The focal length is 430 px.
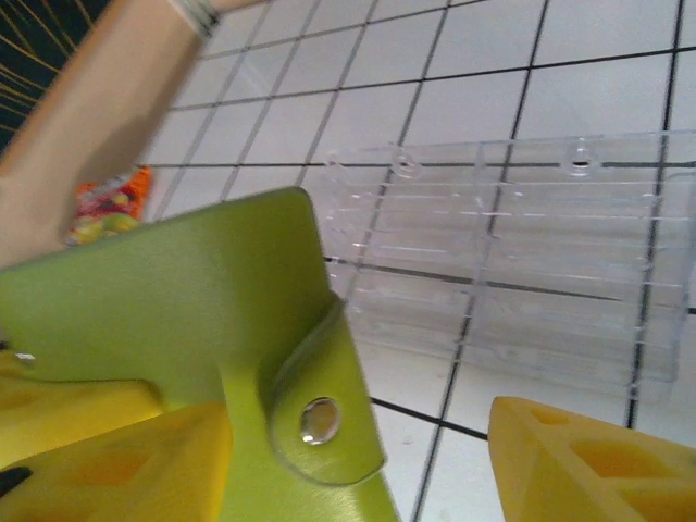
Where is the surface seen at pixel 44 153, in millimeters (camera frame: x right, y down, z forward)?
(-412, -152, 577)

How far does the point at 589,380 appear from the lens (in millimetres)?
247

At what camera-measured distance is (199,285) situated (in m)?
0.09

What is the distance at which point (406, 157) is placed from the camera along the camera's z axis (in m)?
0.38

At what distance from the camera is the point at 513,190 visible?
32.1 cm

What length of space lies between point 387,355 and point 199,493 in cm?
24.1

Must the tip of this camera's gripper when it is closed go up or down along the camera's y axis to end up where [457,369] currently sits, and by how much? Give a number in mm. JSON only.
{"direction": "down", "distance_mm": 34}

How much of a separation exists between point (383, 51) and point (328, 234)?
0.739ft

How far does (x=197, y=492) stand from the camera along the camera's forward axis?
7.7 centimetres

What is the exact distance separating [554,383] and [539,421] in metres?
0.20

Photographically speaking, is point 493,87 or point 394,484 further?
point 493,87

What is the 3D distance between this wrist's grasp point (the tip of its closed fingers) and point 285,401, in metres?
0.02

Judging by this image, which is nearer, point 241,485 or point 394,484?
point 241,485

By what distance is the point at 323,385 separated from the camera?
0.10 meters

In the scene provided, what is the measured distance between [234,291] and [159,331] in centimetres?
2.0

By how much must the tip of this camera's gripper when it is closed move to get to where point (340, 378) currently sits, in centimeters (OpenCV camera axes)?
(-0.4, -0.8, 0.8)

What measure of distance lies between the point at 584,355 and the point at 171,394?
238 millimetres

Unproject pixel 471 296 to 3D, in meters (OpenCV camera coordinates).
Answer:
(0.087, 0.022, 0.300)

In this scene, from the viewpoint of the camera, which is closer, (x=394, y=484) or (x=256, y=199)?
(x=256, y=199)

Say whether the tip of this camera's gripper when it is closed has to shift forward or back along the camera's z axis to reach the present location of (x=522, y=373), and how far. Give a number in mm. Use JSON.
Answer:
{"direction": "forward", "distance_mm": 172}

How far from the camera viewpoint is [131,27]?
655 millimetres

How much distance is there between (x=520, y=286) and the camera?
0.945 feet

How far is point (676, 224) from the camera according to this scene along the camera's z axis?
26.1 centimetres

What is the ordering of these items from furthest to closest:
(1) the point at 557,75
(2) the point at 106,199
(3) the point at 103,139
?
(3) the point at 103,139 → (2) the point at 106,199 → (1) the point at 557,75

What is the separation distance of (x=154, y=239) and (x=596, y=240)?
0.907 feet

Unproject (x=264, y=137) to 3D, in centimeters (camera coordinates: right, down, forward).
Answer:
(-9.5, -14.7, 49.4)

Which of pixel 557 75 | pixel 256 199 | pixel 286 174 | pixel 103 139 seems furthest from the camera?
pixel 103 139
